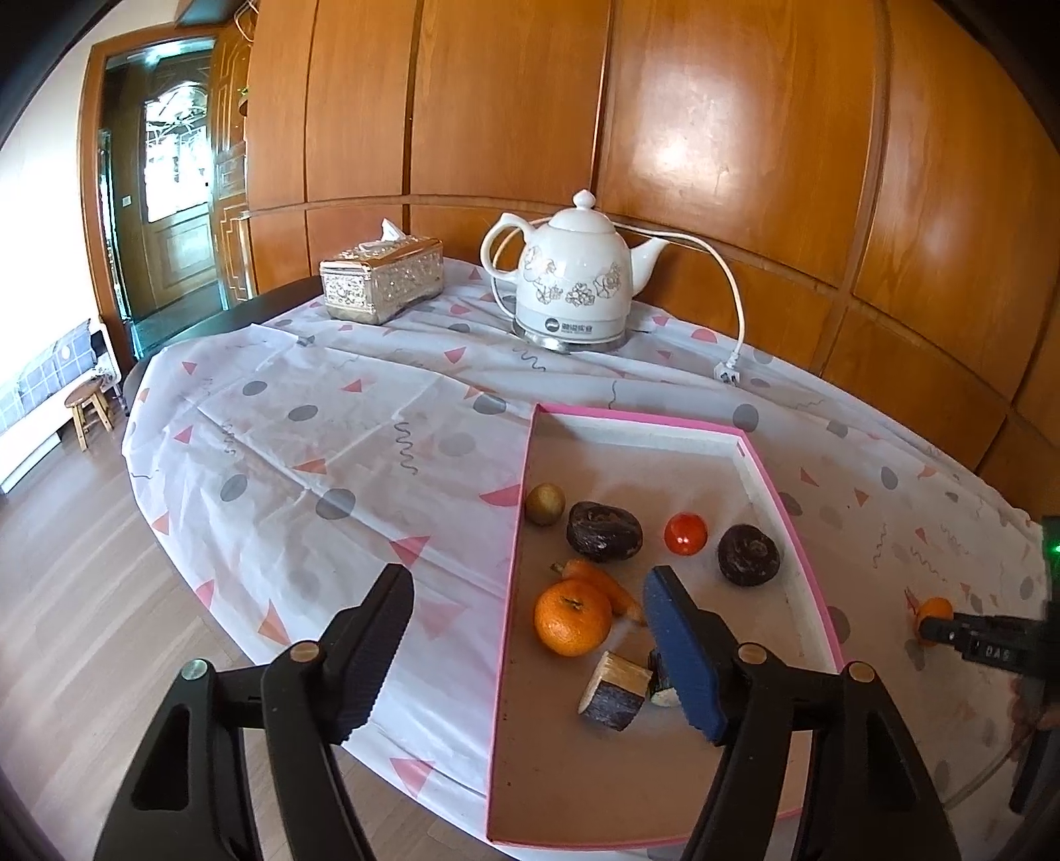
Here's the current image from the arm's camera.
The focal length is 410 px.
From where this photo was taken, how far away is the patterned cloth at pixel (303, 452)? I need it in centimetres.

About 30 centimetres

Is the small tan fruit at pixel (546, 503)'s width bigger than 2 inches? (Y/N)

N

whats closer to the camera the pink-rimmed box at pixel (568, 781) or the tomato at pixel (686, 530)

The pink-rimmed box

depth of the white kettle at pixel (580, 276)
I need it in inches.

About 17 inches

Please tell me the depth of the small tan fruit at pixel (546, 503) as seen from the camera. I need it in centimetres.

About 25 centimetres

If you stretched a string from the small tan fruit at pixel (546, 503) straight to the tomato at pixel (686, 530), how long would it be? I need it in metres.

About 0.09 metres

